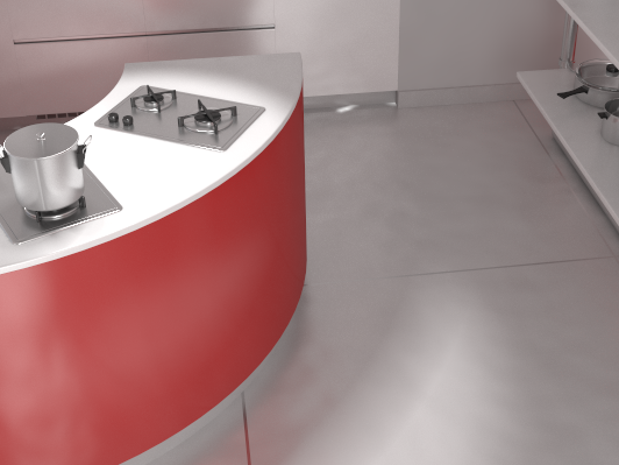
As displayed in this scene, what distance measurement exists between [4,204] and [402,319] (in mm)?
1554

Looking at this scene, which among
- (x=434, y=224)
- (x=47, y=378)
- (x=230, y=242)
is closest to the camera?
(x=47, y=378)

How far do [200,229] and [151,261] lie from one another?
17 cm

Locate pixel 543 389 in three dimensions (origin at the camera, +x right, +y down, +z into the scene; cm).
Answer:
(78, 52, 345)

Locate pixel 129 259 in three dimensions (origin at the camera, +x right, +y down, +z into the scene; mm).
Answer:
(-476, 69, 2761)

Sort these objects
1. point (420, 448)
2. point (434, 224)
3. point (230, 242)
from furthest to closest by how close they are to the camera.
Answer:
point (434, 224)
point (420, 448)
point (230, 242)

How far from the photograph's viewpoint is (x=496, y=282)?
3930 mm

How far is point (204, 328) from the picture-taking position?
3.09 meters

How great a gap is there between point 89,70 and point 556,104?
216cm

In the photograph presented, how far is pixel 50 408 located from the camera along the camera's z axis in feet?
9.38

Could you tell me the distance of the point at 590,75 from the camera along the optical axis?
4231 millimetres

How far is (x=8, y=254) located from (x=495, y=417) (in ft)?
5.33

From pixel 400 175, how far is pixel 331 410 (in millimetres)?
1495

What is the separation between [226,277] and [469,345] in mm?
1007

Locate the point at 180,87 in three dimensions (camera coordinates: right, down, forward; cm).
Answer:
(-42, -47, 337)

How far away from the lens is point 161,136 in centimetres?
309

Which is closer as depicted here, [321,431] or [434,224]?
[321,431]

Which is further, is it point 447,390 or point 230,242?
point 447,390

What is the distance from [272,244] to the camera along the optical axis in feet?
10.8

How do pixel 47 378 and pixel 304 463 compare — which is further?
pixel 304 463

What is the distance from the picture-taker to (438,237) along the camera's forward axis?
4187 millimetres

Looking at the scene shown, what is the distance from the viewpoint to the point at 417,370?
3.54 metres

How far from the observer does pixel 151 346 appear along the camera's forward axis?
296 cm
